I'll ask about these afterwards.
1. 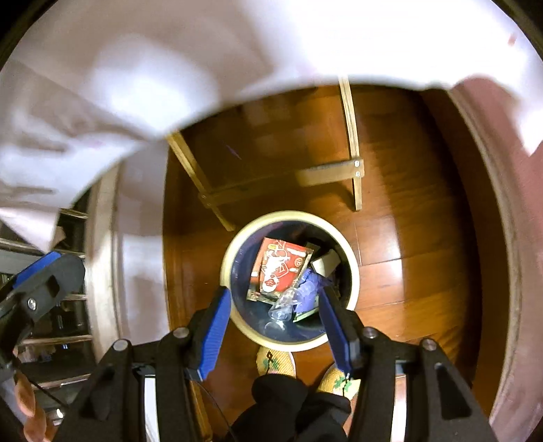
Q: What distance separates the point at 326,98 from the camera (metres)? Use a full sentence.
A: The picture puts the point at 326,98 at a depth of 0.672 meters.
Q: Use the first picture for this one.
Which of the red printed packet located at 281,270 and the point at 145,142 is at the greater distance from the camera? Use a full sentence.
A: Of the red printed packet located at 281,270 and the point at 145,142, the camera is farther from the red printed packet located at 281,270.
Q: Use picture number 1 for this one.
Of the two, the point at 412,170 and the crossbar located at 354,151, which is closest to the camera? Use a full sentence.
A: For the point at 412,170 versus the crossbar located at 354,151, closer to the camera is the crossbar located at 354,151.
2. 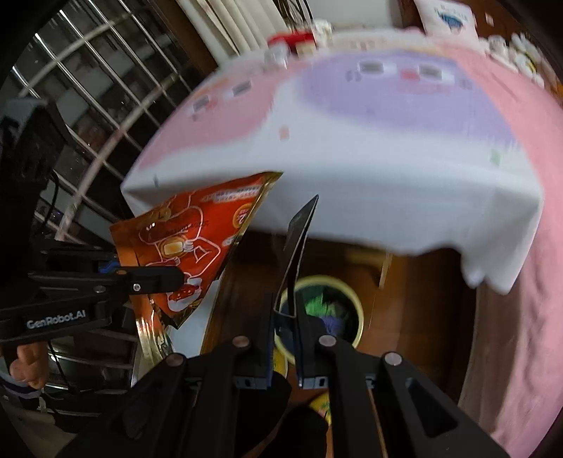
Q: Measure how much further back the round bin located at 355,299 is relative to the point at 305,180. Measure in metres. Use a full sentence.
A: Depth-wise, the round bin located at 355,299 exceeds the point at 305,180 by 0.308 meters.
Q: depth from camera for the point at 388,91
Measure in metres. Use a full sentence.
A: The point at 388,91 lies at roughly 0.199 meters from the camera.
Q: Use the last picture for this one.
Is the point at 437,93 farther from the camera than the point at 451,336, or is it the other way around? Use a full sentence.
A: Comparing the point at 437,93 with the point at 451,336, the object at greater depth is the point at 451,336.
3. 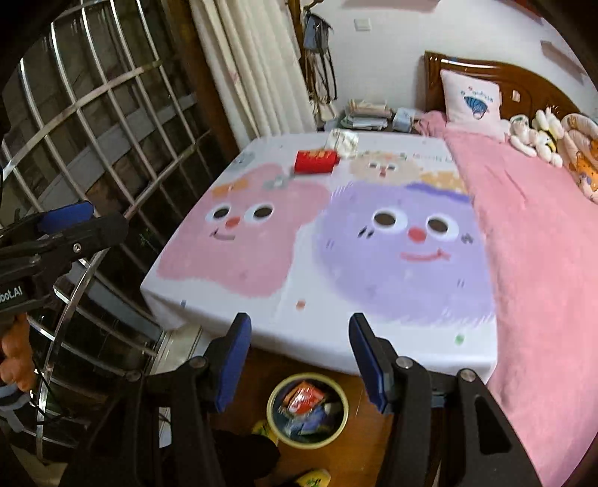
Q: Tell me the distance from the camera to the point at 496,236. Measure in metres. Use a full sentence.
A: The range from the camera to the point at 496,236 is 0.454 meters.
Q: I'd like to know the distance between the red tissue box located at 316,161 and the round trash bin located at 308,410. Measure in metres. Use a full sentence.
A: The Euclidean distance from the red tissue box located at 316,161 to the round trash bin located at 308,410 measures 0.751 meters.
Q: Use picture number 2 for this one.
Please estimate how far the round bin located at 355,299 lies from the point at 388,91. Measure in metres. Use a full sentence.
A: The estimated distance from the point at 388,91 to the round bin located at 355,299 is 0.455 meters.
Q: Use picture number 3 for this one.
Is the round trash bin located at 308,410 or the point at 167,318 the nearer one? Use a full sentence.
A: The round trash bin located at 308,410 and the point at 167,318 differ in depth, and the closer of them is the point at 167,318.
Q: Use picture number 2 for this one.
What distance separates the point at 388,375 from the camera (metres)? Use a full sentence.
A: From where the picture was taken, the point at 388,375 is about 0.061 meters away.
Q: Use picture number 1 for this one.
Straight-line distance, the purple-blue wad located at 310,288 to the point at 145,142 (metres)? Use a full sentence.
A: Measured in 3D, the distance from the purple-blue wad located at 310,288 to the point at 145,142 is 0.417 meters.
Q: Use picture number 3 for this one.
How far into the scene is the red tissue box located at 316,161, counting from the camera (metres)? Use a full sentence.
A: In camera coordinates, the red tissue box located at 316,161 has a depth of 0.489 meters.
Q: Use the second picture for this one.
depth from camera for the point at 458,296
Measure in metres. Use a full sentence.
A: The range from the camera to the point at 458,296 is 0.580 meters.
